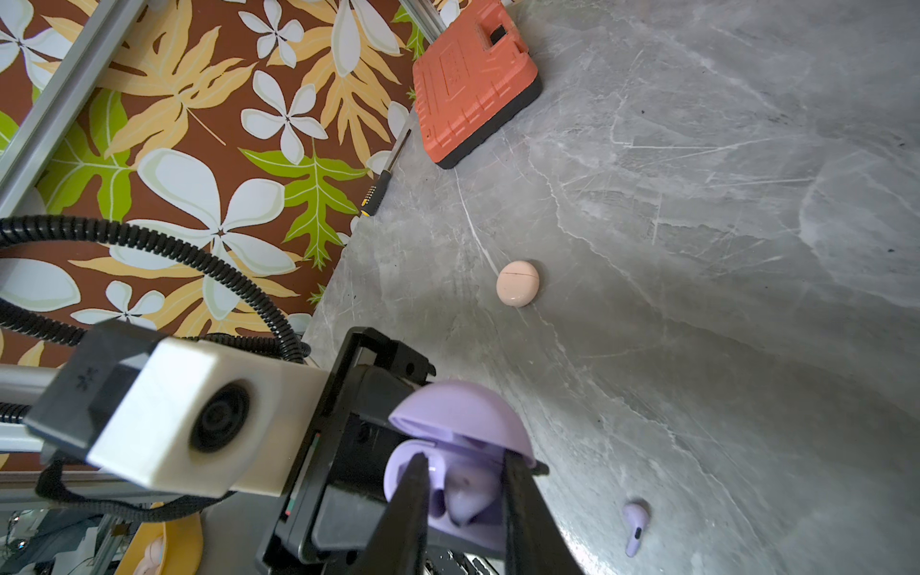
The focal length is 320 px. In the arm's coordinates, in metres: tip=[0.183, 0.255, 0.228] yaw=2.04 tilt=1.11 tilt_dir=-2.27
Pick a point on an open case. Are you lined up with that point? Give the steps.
Open case: at (463, 407)
Spot straight below the gripper: (464, 471)
Error right in the picture ≈ 0.004 m
Error up in the picture ≈ 0.016 m
Picture right, in the arm's axes = (cos(yaw), sin(yaw)) = (cos(2.04), sin(2.04)) = (-0.452, 0.892)
Picture up, in the arm's axes = (-sin(yaw), cos(yaw)) = (-0.892, -0.452)
Move = error right * picture right + error up * picture up = 0.004 * (-0.452, 0.892) + 0.016 * (-0.892, -0.452) = (-0.016, -0.004) m
New position = tip + move = (0.183, 0.255) + (-0.016, -0.004) = (0.167, 0.251) m
Length of the move = sqrt((-0.016)^2 + (-0.004)^2) = 0.016 m
Lined up (within 0.02 m)? 0.016 < 0.02, so yes
